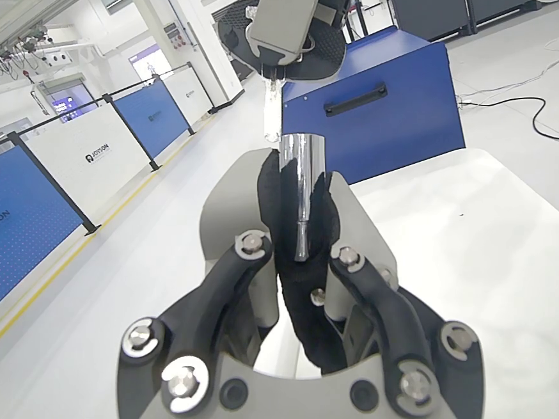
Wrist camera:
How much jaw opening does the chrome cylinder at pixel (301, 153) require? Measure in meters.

0.015 m

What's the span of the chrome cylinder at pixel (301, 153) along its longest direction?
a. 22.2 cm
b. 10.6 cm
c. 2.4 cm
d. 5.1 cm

d.

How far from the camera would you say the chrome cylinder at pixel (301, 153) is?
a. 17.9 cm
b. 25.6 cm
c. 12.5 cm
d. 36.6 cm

c.

